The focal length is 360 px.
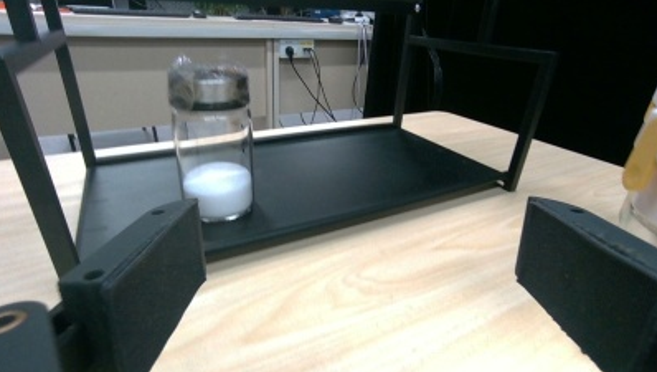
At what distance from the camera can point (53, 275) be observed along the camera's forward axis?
0.232 meters

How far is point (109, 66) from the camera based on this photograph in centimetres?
136.1

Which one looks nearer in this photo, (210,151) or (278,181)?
(210,151)

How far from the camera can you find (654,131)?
152 millimetres

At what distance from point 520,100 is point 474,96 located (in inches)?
8.29

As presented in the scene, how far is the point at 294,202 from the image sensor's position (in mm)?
314

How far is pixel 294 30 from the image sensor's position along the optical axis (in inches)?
62.98

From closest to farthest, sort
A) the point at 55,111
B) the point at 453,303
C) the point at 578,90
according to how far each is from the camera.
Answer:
the point at 453,303
the point at 578,90
the point at 55,111

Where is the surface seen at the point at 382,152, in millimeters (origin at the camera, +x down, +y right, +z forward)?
(-40, 65, 435)

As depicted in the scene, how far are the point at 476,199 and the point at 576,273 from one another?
1.018ft

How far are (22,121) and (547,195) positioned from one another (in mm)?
425

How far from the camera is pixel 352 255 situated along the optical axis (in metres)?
0.265

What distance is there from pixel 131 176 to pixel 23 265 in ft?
0.399

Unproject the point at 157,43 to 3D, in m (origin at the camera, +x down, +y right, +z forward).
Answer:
(-0.559, -0.672, 1.409)

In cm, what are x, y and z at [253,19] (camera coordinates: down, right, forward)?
(-77.8, -35.0, 167.2)

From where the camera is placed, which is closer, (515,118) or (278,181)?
(278,181)

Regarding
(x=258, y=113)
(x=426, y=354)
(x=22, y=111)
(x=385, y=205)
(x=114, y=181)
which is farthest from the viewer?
(x=258, y=113)

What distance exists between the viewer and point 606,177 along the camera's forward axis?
0.427 metres

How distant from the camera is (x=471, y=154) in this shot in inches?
18.85

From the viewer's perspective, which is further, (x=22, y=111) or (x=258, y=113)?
(x=258, y=113)

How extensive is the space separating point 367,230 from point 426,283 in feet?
0.236

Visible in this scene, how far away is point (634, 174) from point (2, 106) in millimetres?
281

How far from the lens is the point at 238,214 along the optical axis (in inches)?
11.24
